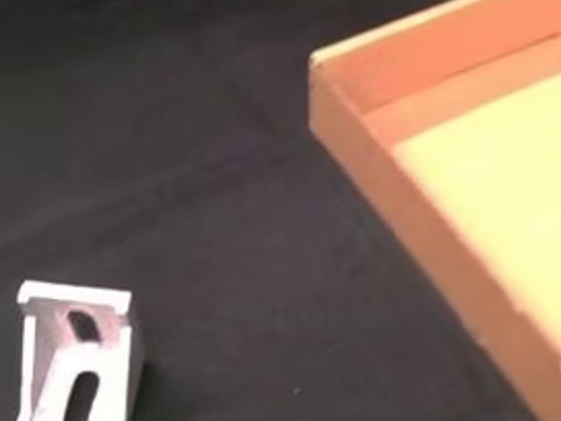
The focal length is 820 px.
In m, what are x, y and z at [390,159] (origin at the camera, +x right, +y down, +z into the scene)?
(0.039, -0.018, 0.293)

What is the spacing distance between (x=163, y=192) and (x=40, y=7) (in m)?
0.140

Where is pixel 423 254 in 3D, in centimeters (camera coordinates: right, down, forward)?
(5.2, 1.6, 30.0)

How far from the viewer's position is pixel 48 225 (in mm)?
318

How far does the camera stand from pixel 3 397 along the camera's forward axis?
0.272 m

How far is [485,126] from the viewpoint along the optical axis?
1.152 feet

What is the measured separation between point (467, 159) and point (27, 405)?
19.7cm

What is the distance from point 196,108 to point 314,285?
0.106 m

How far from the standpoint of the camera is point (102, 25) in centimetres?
39.4

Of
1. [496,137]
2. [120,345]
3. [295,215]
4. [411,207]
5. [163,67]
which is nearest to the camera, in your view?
[120,345]

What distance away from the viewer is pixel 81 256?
0.309 meters

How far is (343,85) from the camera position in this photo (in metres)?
0.336

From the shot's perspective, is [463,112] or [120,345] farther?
[463,112]

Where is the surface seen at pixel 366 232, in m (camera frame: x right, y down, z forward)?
(0.033, 0.008, 0.317)

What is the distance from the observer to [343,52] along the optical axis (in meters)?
0.323

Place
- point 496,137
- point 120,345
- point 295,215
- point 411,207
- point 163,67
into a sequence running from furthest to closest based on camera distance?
point 163,67
point 496,137
point 295,215
point 411,207
point 120,345

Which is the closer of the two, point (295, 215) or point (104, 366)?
point (104, 366)

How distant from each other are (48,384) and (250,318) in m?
0.074

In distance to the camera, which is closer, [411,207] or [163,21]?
[411,207]

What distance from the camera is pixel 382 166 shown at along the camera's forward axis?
0.990 ft

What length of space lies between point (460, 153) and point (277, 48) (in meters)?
0.103

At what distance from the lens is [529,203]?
0.325 m

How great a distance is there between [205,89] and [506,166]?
0.135 meters
